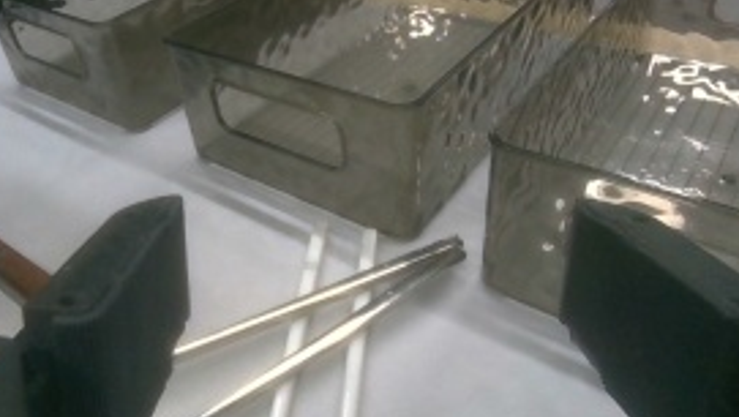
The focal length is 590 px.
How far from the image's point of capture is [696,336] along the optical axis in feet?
0.240

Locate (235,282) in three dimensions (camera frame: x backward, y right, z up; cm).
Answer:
(-27.3, -6.2, -3.4)

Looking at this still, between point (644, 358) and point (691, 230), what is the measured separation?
128mm

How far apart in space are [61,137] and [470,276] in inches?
11.03

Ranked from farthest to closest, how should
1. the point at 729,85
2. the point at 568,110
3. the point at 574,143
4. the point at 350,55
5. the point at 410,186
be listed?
the point at 350,55 → the point at 729,85 → the point at 574,143 → the point at 568,110 → the point at 410,186

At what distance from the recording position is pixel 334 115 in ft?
0.852

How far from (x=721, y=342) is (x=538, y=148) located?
0.697ft

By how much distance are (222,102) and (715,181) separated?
0.271m

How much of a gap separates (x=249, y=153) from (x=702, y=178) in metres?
0.236

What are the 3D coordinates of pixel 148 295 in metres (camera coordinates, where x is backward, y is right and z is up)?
(-0.080, -0.031, -0.012)

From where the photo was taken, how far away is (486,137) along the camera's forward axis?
32.4 cm

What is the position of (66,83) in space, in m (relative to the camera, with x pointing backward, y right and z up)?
(-0.385, -0.206, 0.085)

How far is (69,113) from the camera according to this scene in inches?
15.72

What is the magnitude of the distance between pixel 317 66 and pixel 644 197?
0.280m

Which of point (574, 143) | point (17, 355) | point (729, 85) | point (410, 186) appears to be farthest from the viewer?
point (729, 85)

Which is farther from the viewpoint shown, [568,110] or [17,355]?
[568,110]

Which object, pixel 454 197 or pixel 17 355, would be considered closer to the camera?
pixel 17 355

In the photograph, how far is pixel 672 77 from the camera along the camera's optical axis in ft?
1.296

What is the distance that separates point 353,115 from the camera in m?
0.253

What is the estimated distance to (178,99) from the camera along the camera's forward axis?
15.48 inches

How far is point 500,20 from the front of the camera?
0.475 m

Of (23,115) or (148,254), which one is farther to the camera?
(23,115)

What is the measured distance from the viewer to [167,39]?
30.3 centimetres
